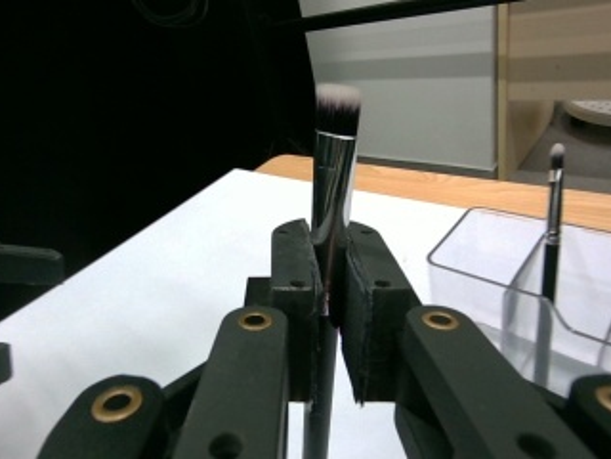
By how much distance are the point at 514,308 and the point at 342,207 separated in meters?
0.153

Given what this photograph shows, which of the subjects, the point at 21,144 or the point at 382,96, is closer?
the point at 21,144

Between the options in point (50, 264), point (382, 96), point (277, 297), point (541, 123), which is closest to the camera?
point (277, 297)

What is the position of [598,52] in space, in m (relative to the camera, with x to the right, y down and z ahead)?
(0.793, -0.479, 1.157)

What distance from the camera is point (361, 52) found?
1.564m

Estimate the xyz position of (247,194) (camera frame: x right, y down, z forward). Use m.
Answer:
(-0.083, -0.050, 0.586)

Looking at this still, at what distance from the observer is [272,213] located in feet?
1.709

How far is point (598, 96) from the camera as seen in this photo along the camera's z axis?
122.0cm

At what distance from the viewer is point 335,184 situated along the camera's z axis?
0.300ft

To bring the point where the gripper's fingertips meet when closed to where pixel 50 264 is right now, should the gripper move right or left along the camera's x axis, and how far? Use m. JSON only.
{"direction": "left", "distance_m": 0.174}

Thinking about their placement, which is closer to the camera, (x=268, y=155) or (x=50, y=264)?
(x=50, y=264)

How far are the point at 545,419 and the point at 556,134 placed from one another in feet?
6.617

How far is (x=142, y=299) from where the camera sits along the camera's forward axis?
433 mm

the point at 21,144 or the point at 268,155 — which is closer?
the point at 21,144

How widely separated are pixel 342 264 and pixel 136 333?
350mm

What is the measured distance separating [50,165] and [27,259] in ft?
3.393

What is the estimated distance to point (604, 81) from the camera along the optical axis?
1189mm

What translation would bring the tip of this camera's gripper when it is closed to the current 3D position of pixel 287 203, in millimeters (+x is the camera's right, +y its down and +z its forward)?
(-27, -39, 420)

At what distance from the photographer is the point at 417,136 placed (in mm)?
1624

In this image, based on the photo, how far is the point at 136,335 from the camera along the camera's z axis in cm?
38.7

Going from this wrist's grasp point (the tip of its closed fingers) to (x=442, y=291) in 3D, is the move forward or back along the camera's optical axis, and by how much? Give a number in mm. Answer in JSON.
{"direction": "forward", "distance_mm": 122}

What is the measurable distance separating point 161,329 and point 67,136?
3.318 feet

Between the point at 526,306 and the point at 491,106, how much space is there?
4.484 feet

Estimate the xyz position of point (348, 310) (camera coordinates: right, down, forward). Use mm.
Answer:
(9, 18, 91)

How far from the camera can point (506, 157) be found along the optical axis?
1.487 metres

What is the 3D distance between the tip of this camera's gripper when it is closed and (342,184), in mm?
27

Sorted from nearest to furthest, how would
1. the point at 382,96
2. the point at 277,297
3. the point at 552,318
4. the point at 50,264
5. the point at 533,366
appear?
the point at 277,297 → the point at 552,318 → the point at 533,366 → the point at 50,264 → the point at 382,96
